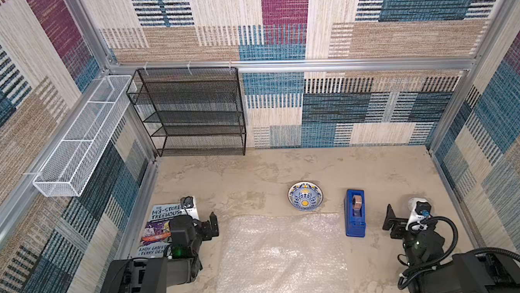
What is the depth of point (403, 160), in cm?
119.8
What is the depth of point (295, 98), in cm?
108.7
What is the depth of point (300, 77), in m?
1.020
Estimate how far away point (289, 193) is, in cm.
103.1
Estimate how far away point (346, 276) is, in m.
0.890
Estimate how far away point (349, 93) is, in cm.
108.2
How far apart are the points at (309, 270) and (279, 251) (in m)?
0.111
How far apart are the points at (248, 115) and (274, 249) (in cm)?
52.6
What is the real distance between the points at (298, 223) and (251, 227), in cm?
16.1
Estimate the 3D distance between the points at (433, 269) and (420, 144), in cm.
72.6
